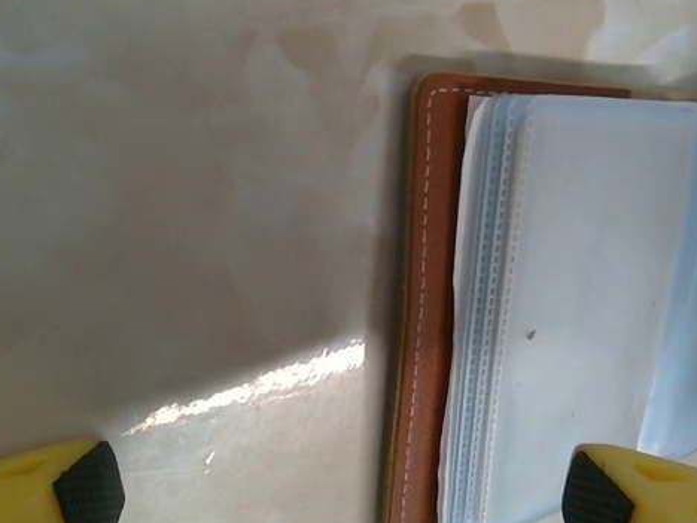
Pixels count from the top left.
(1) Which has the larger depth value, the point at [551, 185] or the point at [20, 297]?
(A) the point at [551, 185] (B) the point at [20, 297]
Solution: (A)
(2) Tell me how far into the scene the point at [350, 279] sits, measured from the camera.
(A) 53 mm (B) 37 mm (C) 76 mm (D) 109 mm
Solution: (D)
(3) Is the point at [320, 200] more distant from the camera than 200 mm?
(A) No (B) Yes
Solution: (A)
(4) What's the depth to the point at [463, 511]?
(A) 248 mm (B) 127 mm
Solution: (B)
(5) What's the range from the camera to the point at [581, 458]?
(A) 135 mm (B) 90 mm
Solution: (B)
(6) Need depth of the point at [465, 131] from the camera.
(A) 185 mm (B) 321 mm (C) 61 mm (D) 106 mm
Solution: (D)
